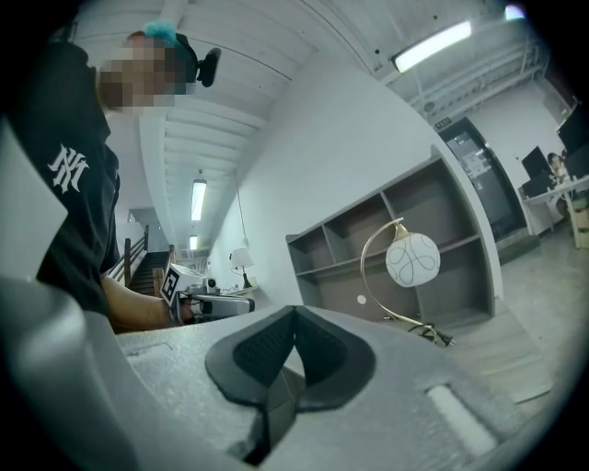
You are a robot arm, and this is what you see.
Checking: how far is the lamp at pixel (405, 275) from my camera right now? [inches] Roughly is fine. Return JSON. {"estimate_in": 10}
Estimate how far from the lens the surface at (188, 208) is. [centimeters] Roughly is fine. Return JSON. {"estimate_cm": 256}
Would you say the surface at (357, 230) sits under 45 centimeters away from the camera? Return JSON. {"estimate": false}
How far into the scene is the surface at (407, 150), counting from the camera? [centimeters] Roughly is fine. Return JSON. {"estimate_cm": 47}
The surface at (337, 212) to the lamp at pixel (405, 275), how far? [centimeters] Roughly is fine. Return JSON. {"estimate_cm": 43}
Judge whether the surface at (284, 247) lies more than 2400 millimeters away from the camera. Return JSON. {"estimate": false}
